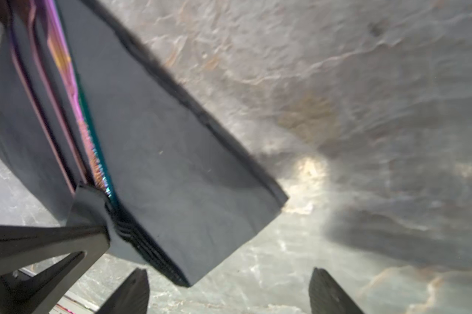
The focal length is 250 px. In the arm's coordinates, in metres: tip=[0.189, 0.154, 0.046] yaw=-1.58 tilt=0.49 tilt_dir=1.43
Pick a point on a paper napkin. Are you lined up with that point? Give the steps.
Paper napkin: pixel (169, 157)
Going straight down, the gripper lands at: (259, 223)
Offset right in the image ~ -0.052 m
Offset up in the image ~ 0.023 m
Image right, in the arm's axes = (cos(yaw), sin(yaw)) = (cos(-1.58), sin(-1.58)) = (-0.009, -1.000)
Image up, in the arm's axes = (-sin(yaw), cos(yaw)) = (1.000, -0.009)
Move = offset right * image right + offset up * image up = -0.052 * (-0.009, -1.000) + 0.023 * (1.000, -0.009) = (0.023, 0.052) m
New position = tip + move = (0.189, 0.154) + (0.023, 0.052) = (0.212, 0.206) m
Length of the move = sqrt(0.023**2 + 0.052**2) = 0.057 m
Lined up (within 0.02 m)? 0.057 >= 0.02, so no
